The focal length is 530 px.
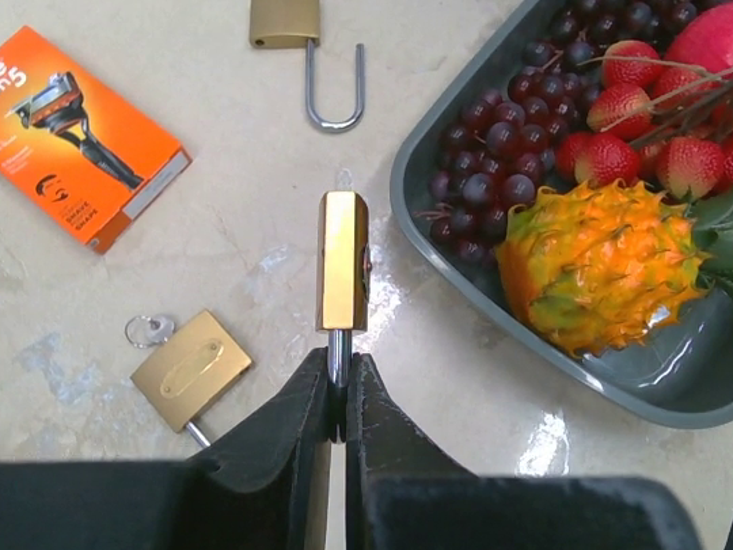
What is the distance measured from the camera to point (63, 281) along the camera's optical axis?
1.246 ft

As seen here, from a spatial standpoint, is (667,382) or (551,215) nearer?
(551,215)

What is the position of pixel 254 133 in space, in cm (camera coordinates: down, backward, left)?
(-11.0, -41.1, 8.7)

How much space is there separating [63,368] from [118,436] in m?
0.063

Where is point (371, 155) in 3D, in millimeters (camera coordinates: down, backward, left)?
(-91, -404, -4)

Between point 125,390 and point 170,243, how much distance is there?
0.351 feet

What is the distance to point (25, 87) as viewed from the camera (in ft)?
1.321

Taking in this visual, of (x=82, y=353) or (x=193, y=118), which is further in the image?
(x=193, y=118)

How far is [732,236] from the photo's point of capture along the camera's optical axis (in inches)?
11.46

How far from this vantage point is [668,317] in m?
0.296

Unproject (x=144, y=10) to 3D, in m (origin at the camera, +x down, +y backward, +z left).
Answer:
(-0.226, -0.449, 0.189)

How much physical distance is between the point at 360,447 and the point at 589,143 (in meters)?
0.312

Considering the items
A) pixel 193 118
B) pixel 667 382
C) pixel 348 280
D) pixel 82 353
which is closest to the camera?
pixel 348 280

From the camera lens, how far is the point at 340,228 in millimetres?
118

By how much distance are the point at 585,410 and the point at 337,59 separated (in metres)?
0.325

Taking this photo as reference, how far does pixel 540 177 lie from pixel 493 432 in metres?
0.166

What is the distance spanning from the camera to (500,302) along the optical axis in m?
0.351

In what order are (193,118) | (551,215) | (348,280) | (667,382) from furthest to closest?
(193,118) > (667,382) > (551,215) > (348,280)

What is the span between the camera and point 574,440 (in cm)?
34.1

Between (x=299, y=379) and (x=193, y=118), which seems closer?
(x=299, y=379)

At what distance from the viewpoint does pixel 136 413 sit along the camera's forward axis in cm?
35.2

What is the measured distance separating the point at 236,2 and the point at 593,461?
1.477ft

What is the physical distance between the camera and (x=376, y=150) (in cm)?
40.5
